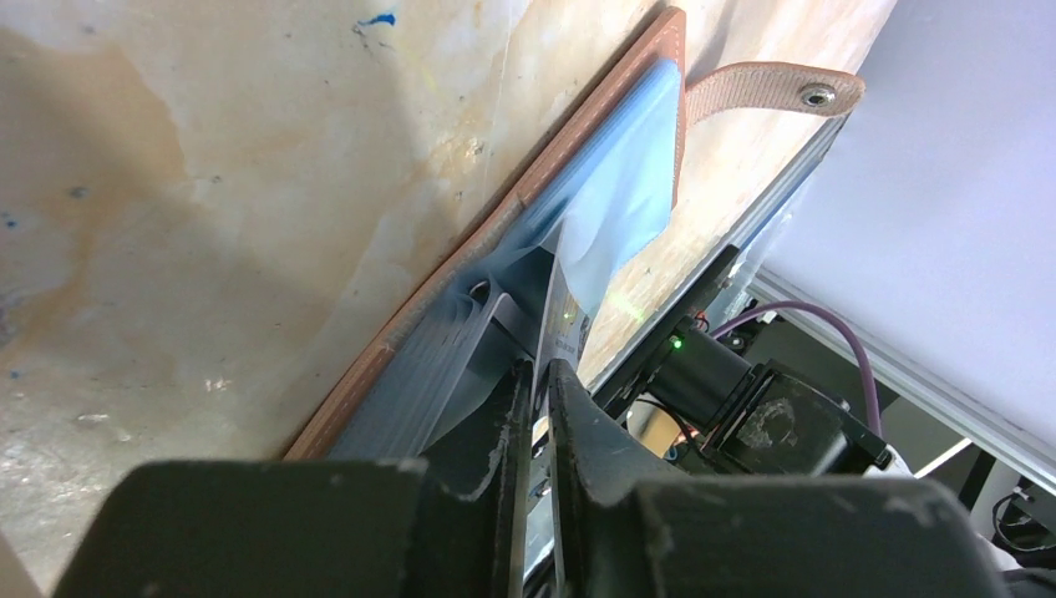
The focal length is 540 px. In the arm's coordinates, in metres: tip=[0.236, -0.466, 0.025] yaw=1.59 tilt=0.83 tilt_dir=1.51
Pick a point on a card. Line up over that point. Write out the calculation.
Card: pixel (556, 310)
Where the gripper would land: (534, 366)
Gap right in the image ~ 0.011 m
Gap up in the image ~ 0.012 m
Image right, in the arm's axes = (cos(yaw), sin(yaw)) = (cos(1.59), sin(1.59)) = (-0.019, 1.000)
Image up, in the arm's axes = (-sin(yaw), cos(yaw)) = (-1.000, -0.019)
Move = gap right * image right + gap up * image up = 0.011 * (-0.019, 1.000) + 0.012 * (-1.000, -0.019) = (-0.012, 0.011) m
New position = tip + move = (0.236, -0.466) + (-0.012, 0.011) = (0.224, -0.455) m
Length of the move = sqrt((-0.012)**2 + 0.011**2) = 0.016 m
Lined up to begin with (within 0.02 m)? 0.016 < 0.02, so yes
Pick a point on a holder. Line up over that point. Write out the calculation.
Holder: pixel (623, 175)
Where the gripper would land: (534, 366)
Gap right in the image ~ 0.045 m
Gap up in the image ~ 0.035 m
Image right, in the arm's axes = (cos(yaw), sin(yaw)) = (cos(1.59), sin(1.59)) = (-0.019, 1.000)
Image up, in the arm's axes = (-sin(yaw), cos(yaw)) = (-1.000, -0.019)
Move = gap right * image right + gap up * image up = 0.045 * (-0.019, 1.000) + 0.035 * (-1.000, -0.019) = (-0.036, 0.044) m
New position = tip + move = (0.236, -0.466) + (-0.036, 0.044) = (0.200, -0.422) m
Length of the move = sqrt((-0.036)**2 + 0.044**2) = 0.057 m
Lined up to begin with (within 0.02 m)? 0.057 >= 0.02, so no
